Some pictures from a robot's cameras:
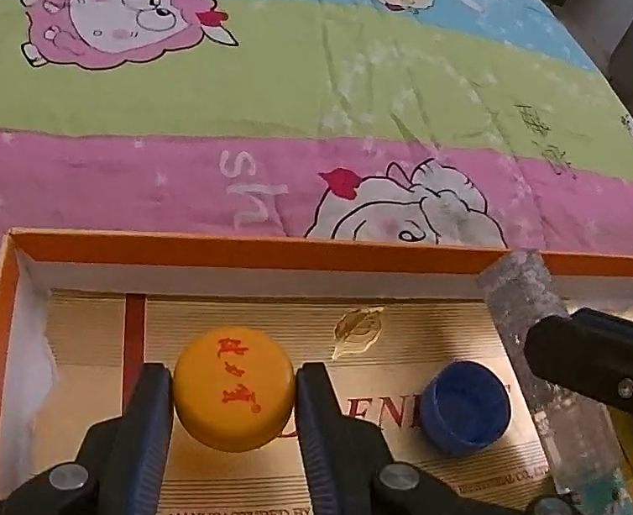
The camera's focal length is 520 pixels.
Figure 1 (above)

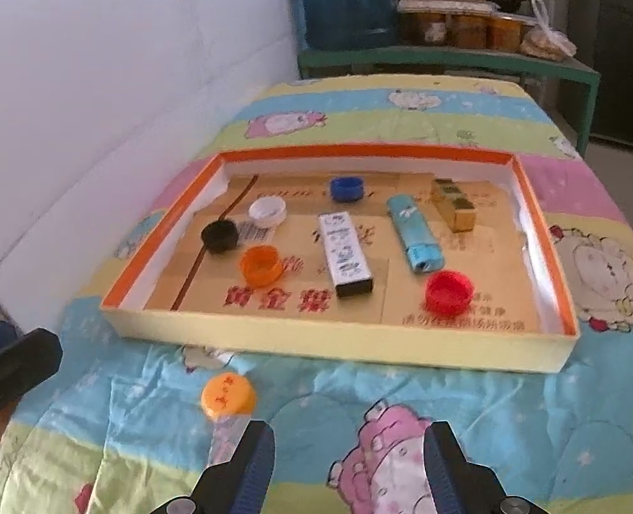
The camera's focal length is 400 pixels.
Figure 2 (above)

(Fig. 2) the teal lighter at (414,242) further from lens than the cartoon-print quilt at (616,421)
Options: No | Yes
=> Yes
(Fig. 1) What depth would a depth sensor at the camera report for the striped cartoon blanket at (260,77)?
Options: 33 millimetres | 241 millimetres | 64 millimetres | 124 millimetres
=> 241 millimetres
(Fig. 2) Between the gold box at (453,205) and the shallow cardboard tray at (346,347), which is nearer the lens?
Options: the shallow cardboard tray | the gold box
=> the shallow cardboard tray
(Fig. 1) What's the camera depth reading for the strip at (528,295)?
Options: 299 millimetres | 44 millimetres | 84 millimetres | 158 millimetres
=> 158 millimetres
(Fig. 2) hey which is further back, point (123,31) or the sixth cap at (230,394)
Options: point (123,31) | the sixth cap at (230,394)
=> point (123,31)
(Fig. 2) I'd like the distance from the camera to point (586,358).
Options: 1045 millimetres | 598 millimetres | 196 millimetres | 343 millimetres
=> 196 millimetres
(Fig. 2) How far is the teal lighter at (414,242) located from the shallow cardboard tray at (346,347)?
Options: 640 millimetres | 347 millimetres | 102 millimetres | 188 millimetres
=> 102 millimetres
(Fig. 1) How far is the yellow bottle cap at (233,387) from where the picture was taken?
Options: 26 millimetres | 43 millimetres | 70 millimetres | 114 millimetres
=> 114 millimetres
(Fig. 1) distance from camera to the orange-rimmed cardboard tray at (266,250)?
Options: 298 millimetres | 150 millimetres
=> 150 millimetres
